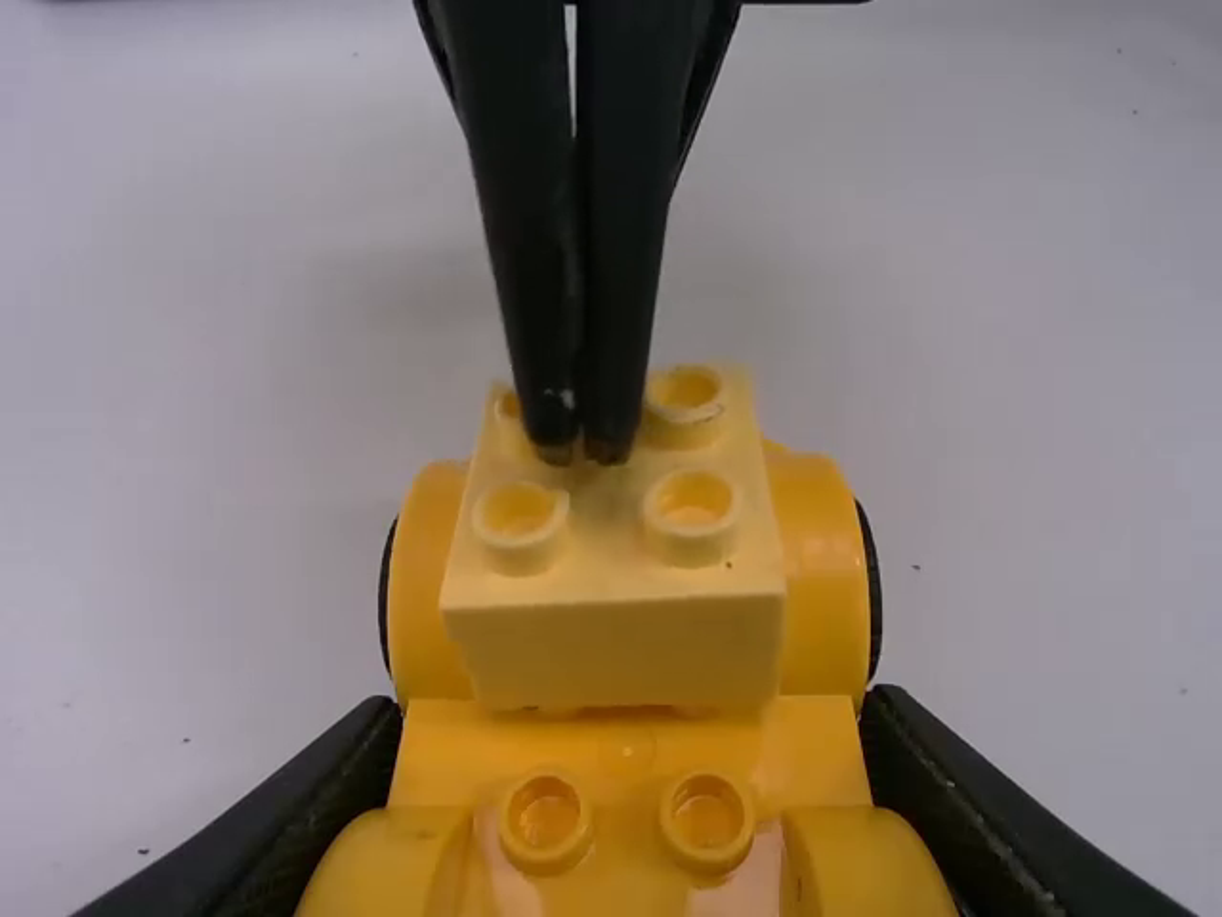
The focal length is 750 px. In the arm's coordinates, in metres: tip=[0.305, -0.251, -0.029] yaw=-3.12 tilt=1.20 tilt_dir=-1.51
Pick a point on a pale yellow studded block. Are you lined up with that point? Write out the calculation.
Pale yellow studded block: pixel (621, 640)
Going straight down, the gripper lands at: (631, 736)
Gap right in the image ~ 0.002 m
Gap up in the image ~ -0.002 m
Image right, in the arm's axes = (cos(yaw), sin(yaw)) = (cos(-3.12), sin(-3.12)) = (-1.000, -0.022)
Image up, in the arm's axes = (-sin(yaw), cos(yaw)) = (0.022, -1.000)
Move = gap right * image right + gap up * image up = 0.002 * (-1.000, -0.022) + (-0.002) * (0.022, -1.000) = (-0.002, 0.002) m
Target = tip + move = (0.305, -0.251) + (-0.002, 0.002) = (0.303, -0.249) m
Length of the move = sqrt((-0.002)**2 + 0.002**2) = 0.003 m
Lined up (within 0.02 m)? 0.003 < 0.02, so yes
